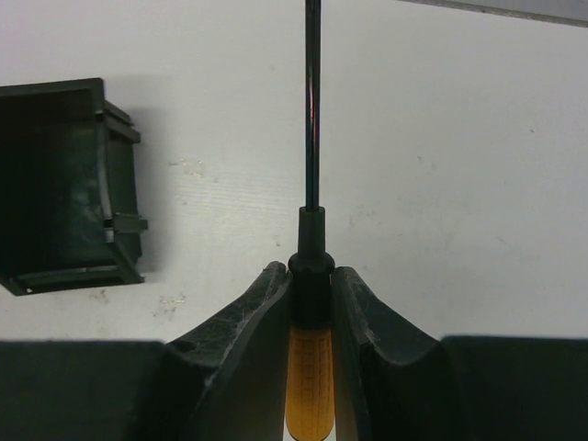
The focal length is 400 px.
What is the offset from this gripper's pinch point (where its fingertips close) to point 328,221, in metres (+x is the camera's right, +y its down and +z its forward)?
(0.030, -0.017, 0.263)

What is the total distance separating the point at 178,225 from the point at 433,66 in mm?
315

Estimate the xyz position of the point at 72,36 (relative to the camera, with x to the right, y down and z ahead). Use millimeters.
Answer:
(-229, -191, 423)

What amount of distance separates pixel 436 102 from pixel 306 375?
0.356 metres

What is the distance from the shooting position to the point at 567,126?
1.341 ft

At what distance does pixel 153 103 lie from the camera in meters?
0.419

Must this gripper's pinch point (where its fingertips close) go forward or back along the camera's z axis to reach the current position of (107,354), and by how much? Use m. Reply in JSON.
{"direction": "back", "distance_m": 0.116}

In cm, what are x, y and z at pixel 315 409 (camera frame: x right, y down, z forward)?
(0.8, 7.0, 14.7)

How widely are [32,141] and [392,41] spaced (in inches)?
15.15

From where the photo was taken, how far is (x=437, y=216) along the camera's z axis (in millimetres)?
409

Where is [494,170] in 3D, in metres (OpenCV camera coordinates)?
(0.213, -0.053, 0.409)

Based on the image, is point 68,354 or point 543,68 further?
point 543,68

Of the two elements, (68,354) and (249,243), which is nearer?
(68,354)

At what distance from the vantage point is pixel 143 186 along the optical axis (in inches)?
16.42

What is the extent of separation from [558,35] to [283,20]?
299 millimetres

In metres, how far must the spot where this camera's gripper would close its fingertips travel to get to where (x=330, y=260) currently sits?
0.013

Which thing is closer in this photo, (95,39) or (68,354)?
(68,354)

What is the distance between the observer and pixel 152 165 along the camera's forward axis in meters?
0.418

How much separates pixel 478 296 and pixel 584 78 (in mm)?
265

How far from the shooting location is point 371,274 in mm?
409

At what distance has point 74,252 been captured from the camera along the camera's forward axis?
0.411 meters

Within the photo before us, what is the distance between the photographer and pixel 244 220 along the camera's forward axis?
41.4 centimetres

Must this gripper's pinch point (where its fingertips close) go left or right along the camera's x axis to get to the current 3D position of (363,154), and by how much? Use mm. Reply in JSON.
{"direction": "right", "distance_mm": 66}

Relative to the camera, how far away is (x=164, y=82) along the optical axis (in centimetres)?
42.0

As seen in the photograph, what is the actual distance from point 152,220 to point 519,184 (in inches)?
15.21
